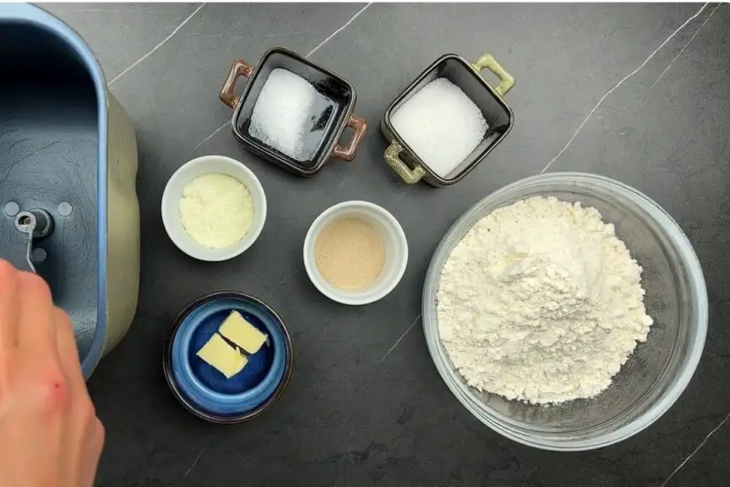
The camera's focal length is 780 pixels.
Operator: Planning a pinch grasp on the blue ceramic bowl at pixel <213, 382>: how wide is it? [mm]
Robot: 96
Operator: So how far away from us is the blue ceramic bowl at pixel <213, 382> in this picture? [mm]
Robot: 576
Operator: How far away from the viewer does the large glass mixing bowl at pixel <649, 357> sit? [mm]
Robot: 578
